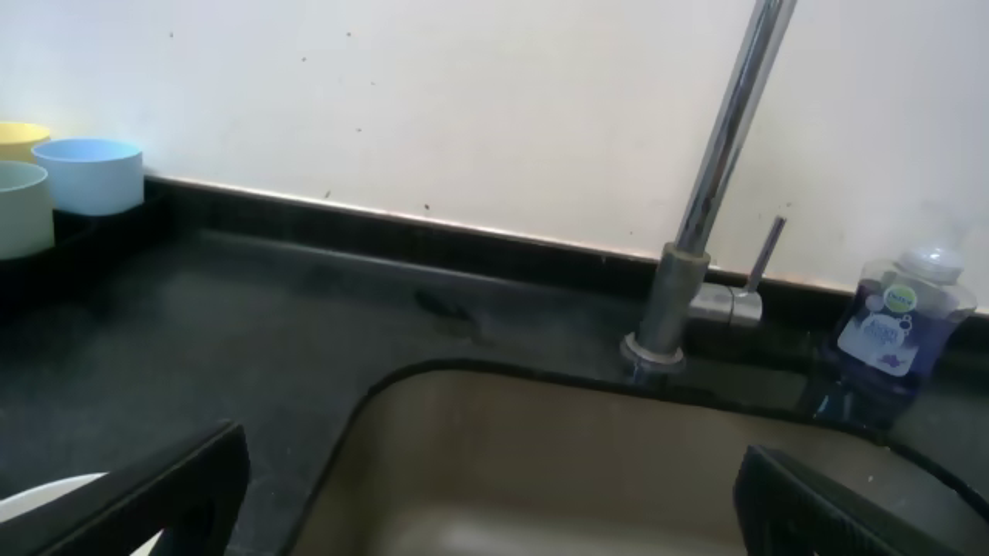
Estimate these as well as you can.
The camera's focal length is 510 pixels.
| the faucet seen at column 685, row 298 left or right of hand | Right |
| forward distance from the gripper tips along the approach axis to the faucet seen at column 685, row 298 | 27.5 centimeters |
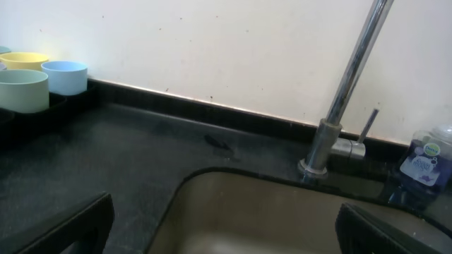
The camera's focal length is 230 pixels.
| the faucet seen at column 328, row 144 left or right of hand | Right |
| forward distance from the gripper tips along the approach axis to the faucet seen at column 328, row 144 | 26.6 centimeters |
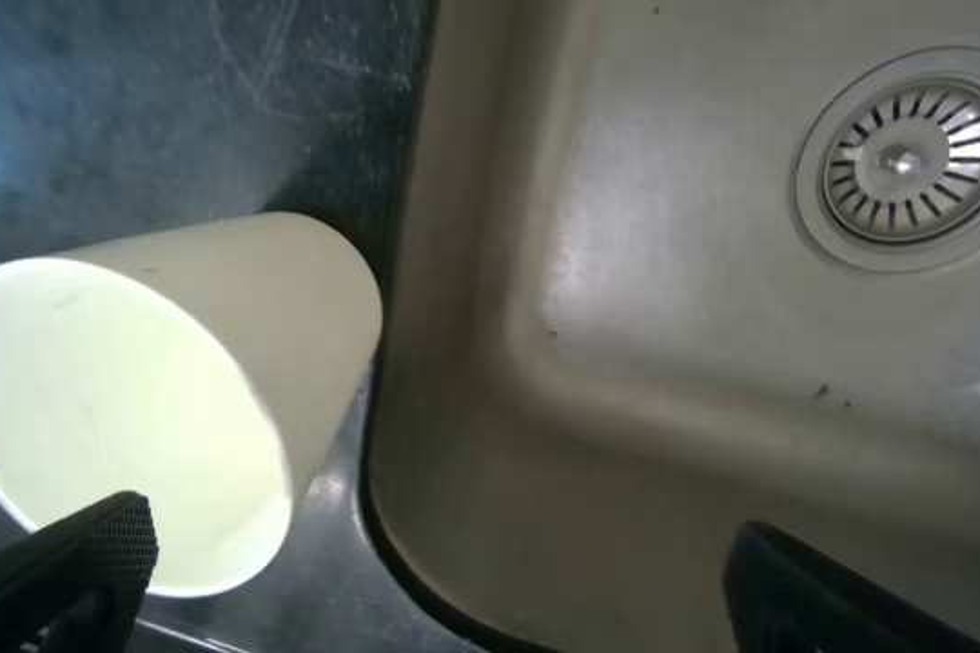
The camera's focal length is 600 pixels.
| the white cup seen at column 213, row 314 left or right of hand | Left |
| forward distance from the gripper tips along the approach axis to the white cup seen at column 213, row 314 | 1.9 centimeters |
